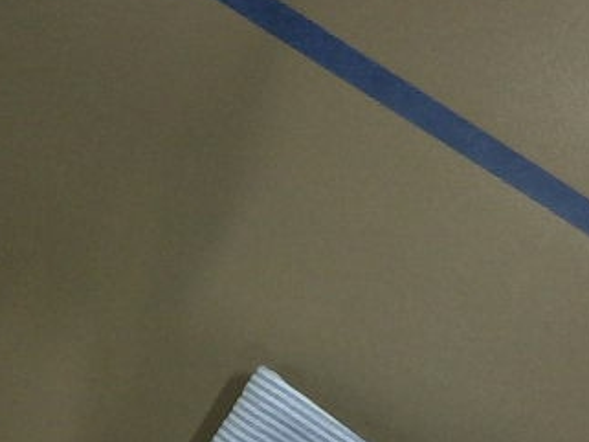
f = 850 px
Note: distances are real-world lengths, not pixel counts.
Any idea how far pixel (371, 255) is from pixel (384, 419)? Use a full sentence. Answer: Measured in 3D, the distance from pixel (371, 255) to pixel (384, 419) is 49 mm.
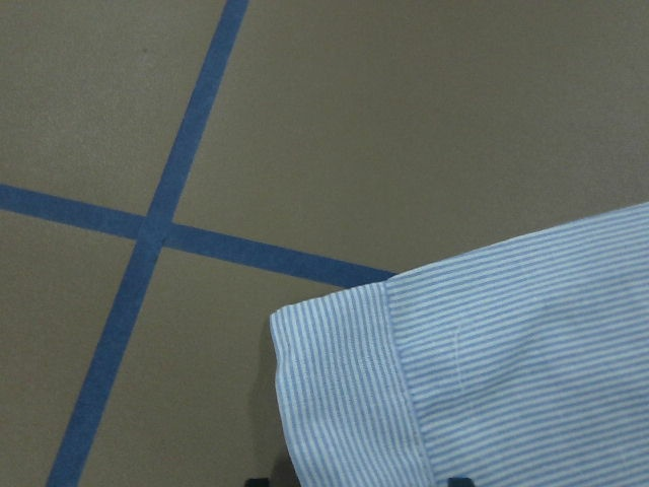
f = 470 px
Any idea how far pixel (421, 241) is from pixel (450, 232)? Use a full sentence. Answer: Measured in 3D, the distance from pixel (421, 241) to pixel (450, 232) is 12 mm.
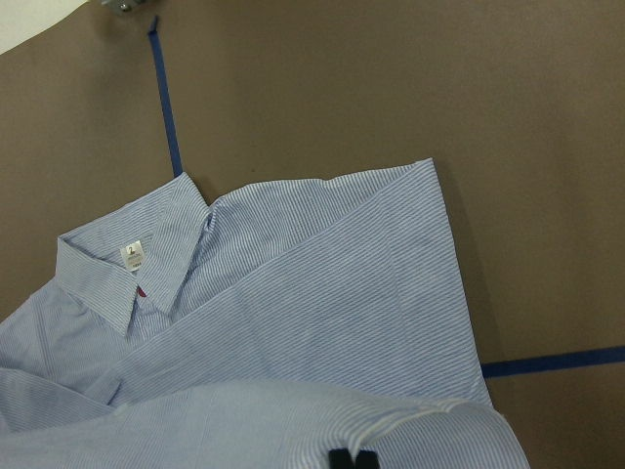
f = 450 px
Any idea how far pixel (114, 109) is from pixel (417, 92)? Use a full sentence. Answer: Measured in 3D, the distance from pixel (114, 109) to pixel (417, 92) is 290 mm.
